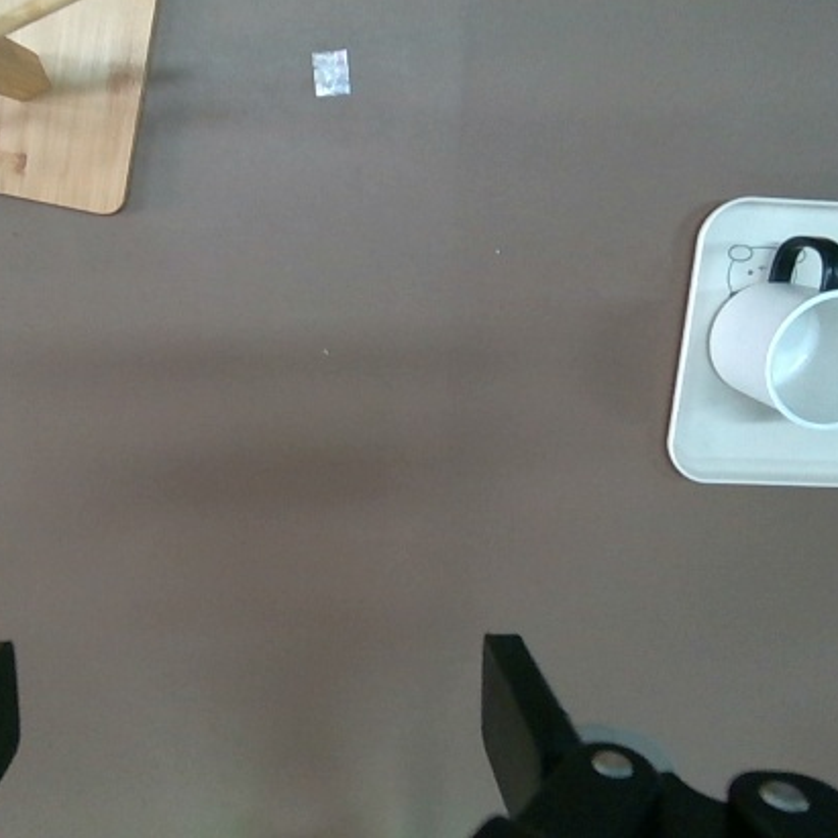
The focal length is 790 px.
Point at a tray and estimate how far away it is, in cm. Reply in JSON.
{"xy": [726, 439], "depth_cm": 61.3}
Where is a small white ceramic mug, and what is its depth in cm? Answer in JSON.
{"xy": [812, 353], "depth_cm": 60.3}
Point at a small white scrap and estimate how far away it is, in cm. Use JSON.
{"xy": [331, 74], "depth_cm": 54.9}
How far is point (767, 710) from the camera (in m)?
0.668
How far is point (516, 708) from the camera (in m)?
0.122
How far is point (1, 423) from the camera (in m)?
0.593
